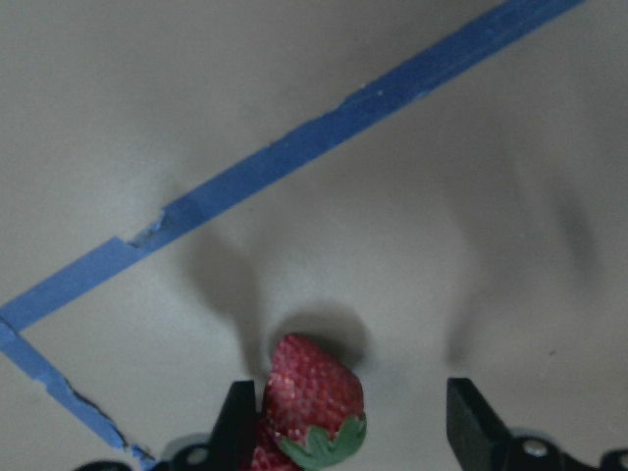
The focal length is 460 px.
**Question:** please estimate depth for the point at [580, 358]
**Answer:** Depth: 159 mm.

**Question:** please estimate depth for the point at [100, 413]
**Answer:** Depth: 159 mm.

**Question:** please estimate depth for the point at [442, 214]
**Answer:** Depth: 132 mm.

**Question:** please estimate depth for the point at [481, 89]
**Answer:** Depth: 117 mm.

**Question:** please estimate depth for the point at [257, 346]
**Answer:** Depth: 150 mm.

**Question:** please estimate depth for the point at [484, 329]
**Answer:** Depth: 151 mm.

